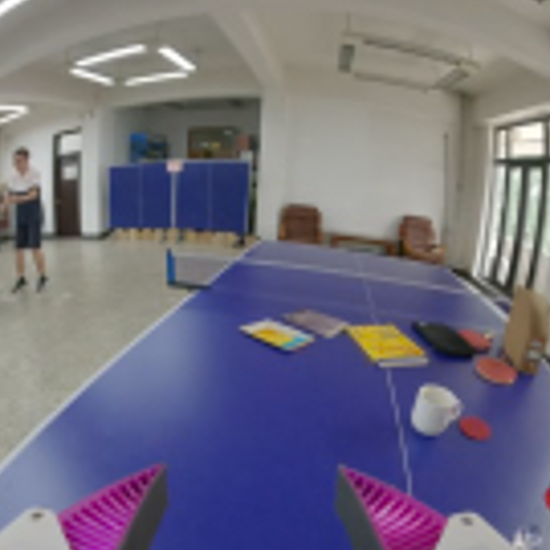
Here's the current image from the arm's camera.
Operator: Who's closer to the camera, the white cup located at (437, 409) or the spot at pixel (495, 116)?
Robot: white cup located at (437, 409)
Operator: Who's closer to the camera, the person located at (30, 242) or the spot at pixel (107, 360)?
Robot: spot at pixel (107, 360)
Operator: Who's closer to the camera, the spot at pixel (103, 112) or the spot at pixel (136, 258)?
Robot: spot at pixel (136, 258)
